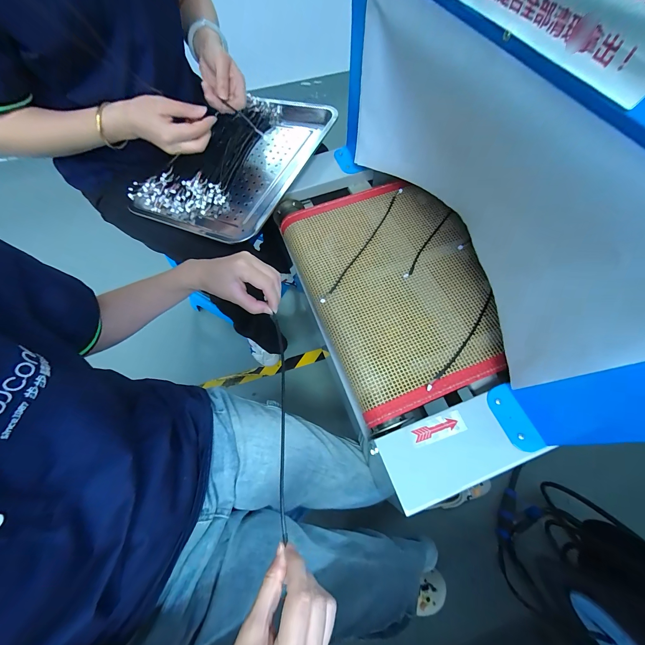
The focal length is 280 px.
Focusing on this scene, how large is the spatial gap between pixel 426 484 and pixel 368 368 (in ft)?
0.50

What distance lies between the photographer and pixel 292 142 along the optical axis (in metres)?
0.59

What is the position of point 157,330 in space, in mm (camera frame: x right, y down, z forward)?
(-611, 30, 1036)

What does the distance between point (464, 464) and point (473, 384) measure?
0.11m

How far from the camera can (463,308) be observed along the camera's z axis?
43.6cm

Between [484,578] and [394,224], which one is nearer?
[394,224]

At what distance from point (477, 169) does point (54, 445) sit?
1.794 feet

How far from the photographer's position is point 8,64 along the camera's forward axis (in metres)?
0.41

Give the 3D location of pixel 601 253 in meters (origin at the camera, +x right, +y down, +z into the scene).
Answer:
(0.227, -0.056, 0.228)

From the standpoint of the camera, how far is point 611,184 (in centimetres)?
20.1

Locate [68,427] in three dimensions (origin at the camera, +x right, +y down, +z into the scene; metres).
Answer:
(-0.223, 0.092, 0.246)

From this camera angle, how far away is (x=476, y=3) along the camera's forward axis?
9.38 inches

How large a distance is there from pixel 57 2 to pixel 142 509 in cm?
65.7

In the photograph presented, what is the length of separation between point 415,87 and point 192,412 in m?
0.55

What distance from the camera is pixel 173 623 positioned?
0.31 m

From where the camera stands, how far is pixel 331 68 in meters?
1.51

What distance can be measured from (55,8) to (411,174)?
0.55 meters

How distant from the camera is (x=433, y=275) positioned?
0.46 meters

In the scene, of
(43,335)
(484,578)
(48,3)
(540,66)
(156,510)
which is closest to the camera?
(540,66)

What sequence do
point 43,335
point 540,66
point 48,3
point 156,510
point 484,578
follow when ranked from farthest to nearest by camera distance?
point 484,578 > point 48,3 > point 156,510 > point 43,335 > point 540,66

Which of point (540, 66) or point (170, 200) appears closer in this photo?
point (540, 66)

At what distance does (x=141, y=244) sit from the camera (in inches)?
26.44
